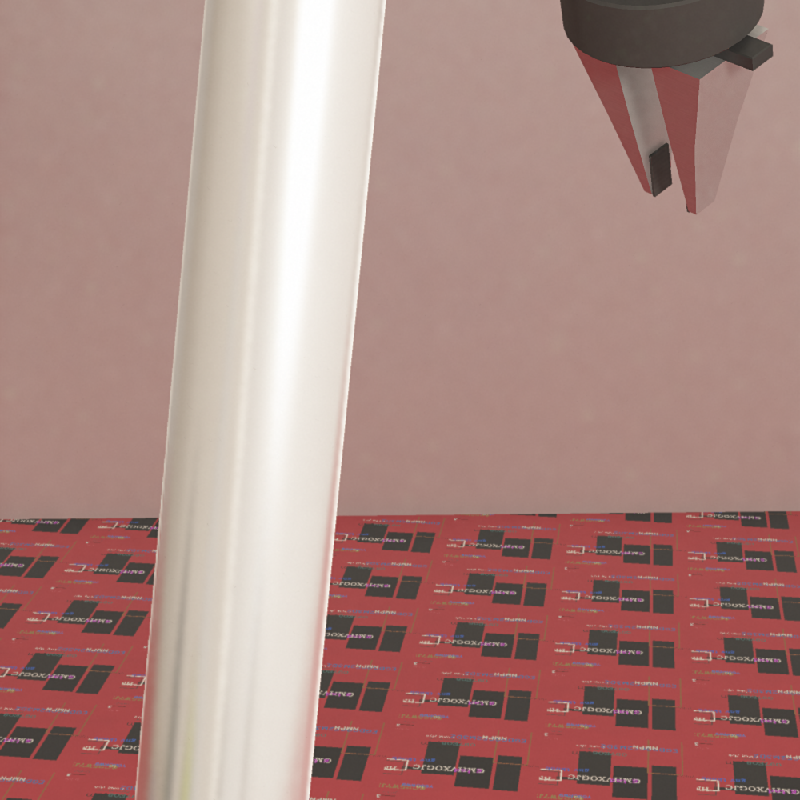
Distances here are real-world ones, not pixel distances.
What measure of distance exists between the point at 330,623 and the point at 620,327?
805mm

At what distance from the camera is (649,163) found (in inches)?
31.65

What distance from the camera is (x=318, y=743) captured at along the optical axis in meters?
2.77

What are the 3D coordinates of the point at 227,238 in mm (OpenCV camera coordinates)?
(-40, -37, 456)

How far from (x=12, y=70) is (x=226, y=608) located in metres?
3.04

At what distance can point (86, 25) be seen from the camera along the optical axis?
3356mm

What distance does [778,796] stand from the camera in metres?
2.64

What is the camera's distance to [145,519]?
361.2 cm

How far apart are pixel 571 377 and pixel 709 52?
9.415ft

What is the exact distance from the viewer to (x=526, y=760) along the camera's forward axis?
2.73 meters

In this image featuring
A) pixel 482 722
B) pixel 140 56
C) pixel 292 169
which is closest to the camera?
pixel 292 169

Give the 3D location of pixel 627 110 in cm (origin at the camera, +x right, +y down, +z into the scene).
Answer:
(8.9, -11.4, 77.9)

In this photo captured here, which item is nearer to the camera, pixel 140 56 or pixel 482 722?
pixel 482 722

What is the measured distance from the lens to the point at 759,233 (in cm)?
352.4

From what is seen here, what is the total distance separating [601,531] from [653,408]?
9.66 inches

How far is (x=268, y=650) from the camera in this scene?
46.4 centimetres

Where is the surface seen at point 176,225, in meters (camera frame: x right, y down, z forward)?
(-0.390, -0.305, 3.465)

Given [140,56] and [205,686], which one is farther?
[140,56]

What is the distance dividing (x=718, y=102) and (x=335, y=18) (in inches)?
12.98

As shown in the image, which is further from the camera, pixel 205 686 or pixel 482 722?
pixel 482 722

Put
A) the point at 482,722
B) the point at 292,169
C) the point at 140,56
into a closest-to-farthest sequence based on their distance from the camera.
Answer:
the point at 292,169 → the point at 482,722 → the point at 140,56

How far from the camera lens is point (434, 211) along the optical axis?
11.424 ft

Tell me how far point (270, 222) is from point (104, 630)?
2747mm
